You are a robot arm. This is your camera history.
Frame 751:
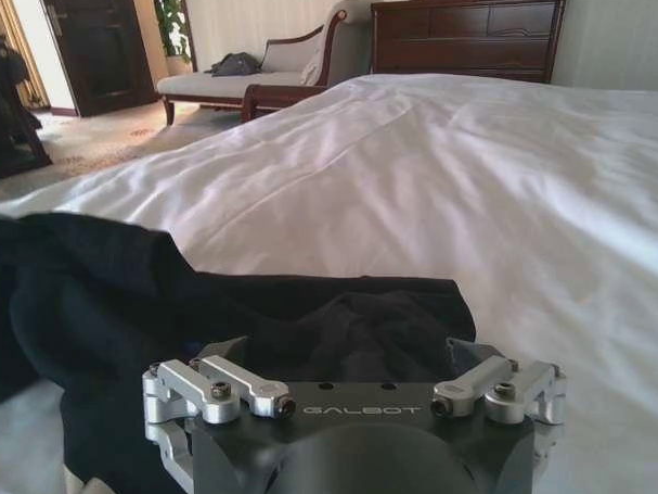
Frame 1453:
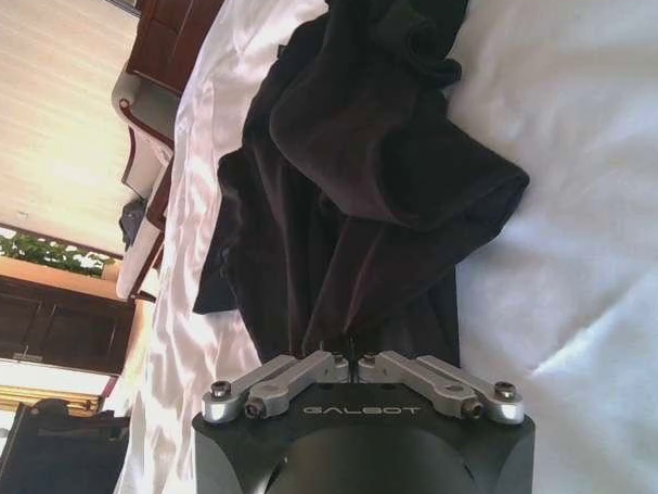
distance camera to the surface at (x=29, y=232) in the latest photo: 4.04 m.
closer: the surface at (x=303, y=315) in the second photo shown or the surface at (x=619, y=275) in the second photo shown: The surface at (x=619, y=275) in the second photo shown.
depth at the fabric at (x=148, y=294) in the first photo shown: 0.28 m.
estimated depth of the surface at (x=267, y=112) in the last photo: 0.52 m.
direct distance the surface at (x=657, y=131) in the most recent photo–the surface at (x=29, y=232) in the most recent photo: 4.90 m.
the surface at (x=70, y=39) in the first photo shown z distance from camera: 4.05 m.
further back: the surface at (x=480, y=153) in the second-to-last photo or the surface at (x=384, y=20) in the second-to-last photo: The surface at (x=384, y=20) in the second-to-last photo.
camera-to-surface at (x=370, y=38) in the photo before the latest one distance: 3.01 m.
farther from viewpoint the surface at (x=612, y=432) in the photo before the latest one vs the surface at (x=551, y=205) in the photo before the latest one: The surface at (x=551, y=205) in the photo before the latest one.
